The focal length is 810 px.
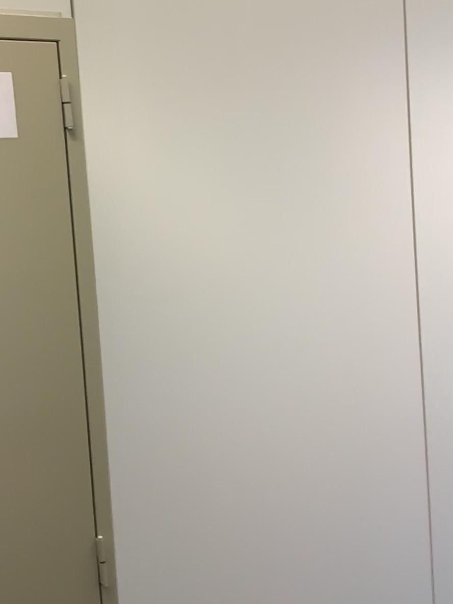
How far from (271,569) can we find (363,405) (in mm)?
548

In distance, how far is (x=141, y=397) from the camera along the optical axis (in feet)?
6.80

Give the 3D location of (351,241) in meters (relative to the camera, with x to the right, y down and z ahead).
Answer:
(0.38, -0.18, 2.45)

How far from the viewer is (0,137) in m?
1.28

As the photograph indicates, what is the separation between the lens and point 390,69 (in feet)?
8.14

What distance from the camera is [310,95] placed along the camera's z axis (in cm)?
230

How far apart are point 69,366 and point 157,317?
2.25 feet

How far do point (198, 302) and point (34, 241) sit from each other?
85cm

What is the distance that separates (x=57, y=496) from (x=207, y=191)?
3.22ft

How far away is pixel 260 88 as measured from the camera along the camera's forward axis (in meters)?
2.20

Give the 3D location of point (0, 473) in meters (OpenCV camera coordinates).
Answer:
(-0.37, 0.28, 1.34)

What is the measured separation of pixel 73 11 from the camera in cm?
185

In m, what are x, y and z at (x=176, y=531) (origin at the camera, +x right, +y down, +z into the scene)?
(-0.13, 0.59, 2.17)

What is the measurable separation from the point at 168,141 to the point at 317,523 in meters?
1.20

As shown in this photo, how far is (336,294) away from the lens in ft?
7.97

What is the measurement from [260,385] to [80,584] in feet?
3.08

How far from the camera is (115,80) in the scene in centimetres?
194

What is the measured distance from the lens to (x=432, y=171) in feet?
8.62
